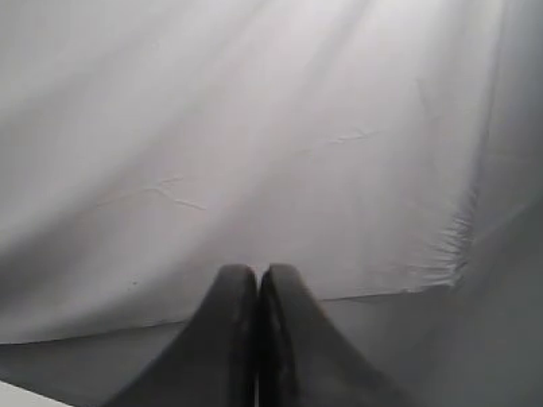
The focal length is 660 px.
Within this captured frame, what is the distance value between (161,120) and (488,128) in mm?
497

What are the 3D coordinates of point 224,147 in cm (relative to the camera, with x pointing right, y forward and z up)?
(-7.5, 104.5, 8.9)

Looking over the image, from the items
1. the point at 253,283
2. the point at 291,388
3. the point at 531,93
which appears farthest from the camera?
the point at 531,93

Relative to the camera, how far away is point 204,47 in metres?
1.025

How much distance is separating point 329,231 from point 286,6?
35.3cm

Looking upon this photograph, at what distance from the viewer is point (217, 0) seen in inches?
39.87

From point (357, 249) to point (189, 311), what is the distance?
0.975ft

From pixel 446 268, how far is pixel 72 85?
0.652m

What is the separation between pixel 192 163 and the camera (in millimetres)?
1057

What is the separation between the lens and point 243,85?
102.6 cm

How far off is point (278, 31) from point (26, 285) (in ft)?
1.996

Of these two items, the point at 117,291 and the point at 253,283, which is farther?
the point at 117,291

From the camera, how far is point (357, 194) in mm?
1024

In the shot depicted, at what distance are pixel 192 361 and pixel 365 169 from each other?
94.7cm

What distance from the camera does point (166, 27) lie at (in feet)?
3.369

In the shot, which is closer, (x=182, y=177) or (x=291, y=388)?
(x=291, y=388)

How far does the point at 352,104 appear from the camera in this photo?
1003 millimetres

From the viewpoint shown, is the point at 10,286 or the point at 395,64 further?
the point at 10,286

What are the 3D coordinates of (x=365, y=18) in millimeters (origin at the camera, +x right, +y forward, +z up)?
(141, 982, 276)

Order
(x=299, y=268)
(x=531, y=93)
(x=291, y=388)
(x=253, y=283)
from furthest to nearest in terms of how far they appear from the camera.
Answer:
(x=299, y=268)
(x=531, y=93)
(x=253, y=283)
(x=291, y=388)

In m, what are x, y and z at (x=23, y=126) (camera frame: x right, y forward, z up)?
(-0.407, 1.074, 0.127)

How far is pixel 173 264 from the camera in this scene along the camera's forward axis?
1092 millimetres

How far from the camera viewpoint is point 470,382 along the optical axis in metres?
1.034
